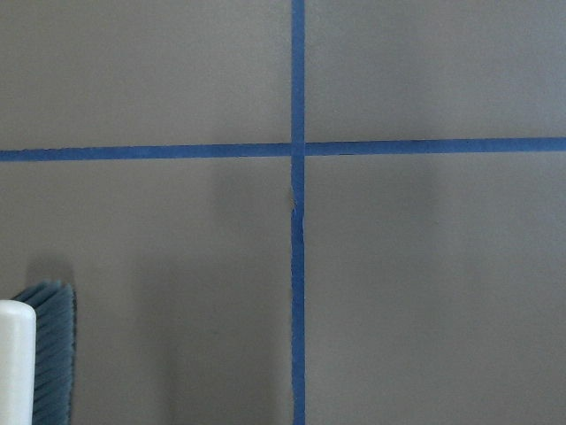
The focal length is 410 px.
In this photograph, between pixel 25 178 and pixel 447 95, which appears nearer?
pixel 447 95

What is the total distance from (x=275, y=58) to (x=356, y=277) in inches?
7.00

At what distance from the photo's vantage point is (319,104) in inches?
12.27

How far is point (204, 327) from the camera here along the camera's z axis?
31.2 cm

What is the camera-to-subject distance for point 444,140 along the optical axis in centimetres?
30.4

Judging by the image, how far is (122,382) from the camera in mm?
315

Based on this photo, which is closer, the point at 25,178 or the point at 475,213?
the point at 475,213

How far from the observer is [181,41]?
321 mm

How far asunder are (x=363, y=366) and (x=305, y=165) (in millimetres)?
156

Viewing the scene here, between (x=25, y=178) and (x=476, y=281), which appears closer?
(x=476, y=281)

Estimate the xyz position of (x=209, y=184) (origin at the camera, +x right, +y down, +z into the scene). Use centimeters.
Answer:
(-5.8, -2.0, 31.5)

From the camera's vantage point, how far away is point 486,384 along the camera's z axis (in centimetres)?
29.6

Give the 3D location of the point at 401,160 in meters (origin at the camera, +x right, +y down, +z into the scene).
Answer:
(0.087, -0.038, 0.306)

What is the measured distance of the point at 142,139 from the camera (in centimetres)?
32.0

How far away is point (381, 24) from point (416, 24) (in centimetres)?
2.6

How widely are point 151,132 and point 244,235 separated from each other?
109mm

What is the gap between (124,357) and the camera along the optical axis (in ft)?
1.035

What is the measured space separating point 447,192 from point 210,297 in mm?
194

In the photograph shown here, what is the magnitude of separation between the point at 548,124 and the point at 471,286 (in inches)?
5.19

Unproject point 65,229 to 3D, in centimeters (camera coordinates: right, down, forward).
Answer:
(-17.3, 1.5, 32.2)

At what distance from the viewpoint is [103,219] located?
32.0 cm
